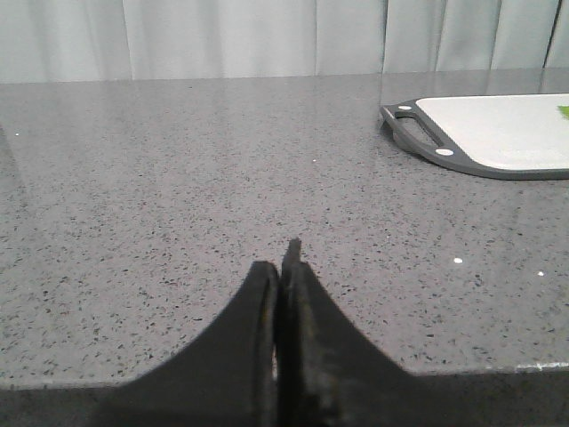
I need the depth offset of point (x=542, y=148) relative to point (x=305, y=366), please.
Answer:
approximately 326 mm
What depth would a depth sensor at the camera report for point (x=296, y=245)?
Answer:
approximately 138 mm
What's the camera's distance to point (x=87, y=321)?
Answer:
approximately 219 mm
what is distance of point (x=488, y=200) to the camera
Answer:
approximately 325 mm
Is point (x=482, y=317) out past 400 mm from the camera? Reply YES or NO.
Answer:
NO
